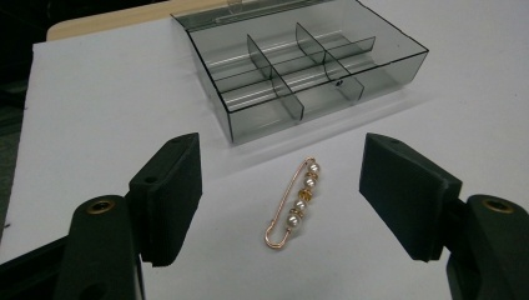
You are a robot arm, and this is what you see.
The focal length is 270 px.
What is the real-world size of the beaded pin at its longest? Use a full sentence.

The length of the beaded pin is about 2.8 inches.

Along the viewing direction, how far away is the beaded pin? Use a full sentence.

Measured from the camera, the beaded pin is 7.3 inches away.

